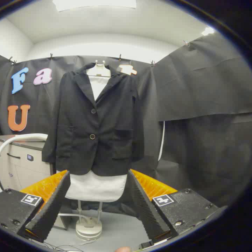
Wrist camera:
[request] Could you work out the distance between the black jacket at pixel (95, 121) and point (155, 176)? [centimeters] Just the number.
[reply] 91.1
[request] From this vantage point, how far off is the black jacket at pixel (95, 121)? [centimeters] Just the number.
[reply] 48.6
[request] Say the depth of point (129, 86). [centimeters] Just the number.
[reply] 57.4
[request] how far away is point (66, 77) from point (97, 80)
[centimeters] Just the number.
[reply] 18.3
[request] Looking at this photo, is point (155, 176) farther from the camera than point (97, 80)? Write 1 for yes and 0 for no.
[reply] 1
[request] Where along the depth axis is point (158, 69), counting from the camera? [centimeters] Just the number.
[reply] 102.3
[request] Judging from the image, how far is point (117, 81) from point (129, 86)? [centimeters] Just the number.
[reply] 6.9
